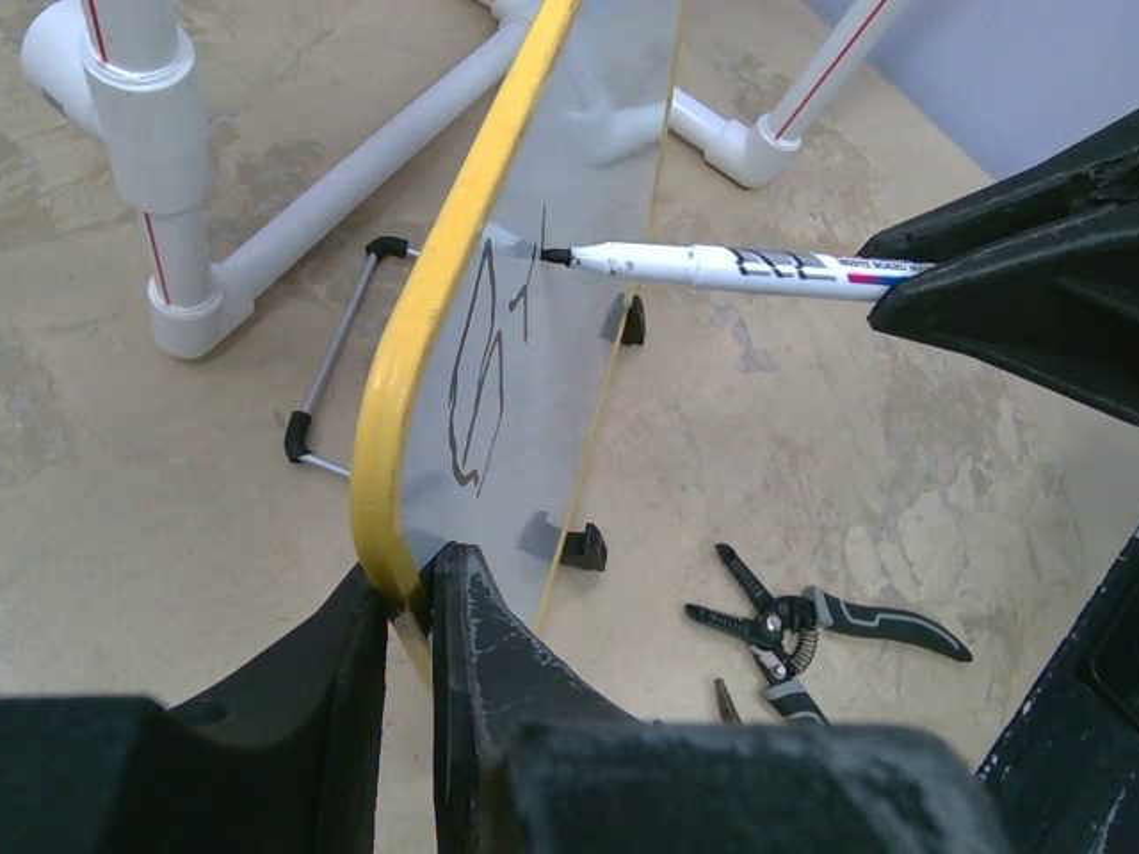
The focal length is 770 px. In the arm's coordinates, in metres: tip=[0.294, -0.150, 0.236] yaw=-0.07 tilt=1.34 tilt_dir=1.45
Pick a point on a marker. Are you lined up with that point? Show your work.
Marker: pixel (712, 267)
Where the gripper would land, going straight down: (424, 559)
Gap right in the picture ≈ 0.059 m
Gap up in the picture ≈ 0.063 m
Picture right, in the arm's axes = (cos(yaw), sin(yaw)) = (cos(-0.07), sin(-0.07)) = (0.998, -0.070)
Picture up, in the arm's axes = (-sin(yaw), cos(yaw)) = (0.070, 0.998)
Move = gap right × picture right + gap up × picture up = 0.059 × (0.998, -0.070) + 0.063 × (0.070, 0.998) = (0.063, 0.059) m
Target = tip + move = (0.294, -0.150) + (0.063, 0.059) = (0.357, -0.091) m
Distance to move = √(0.063² + 0.059²) = 0.086 m
Lined up (within 0.02 m)? 0.086 ≥ 0.02, so no
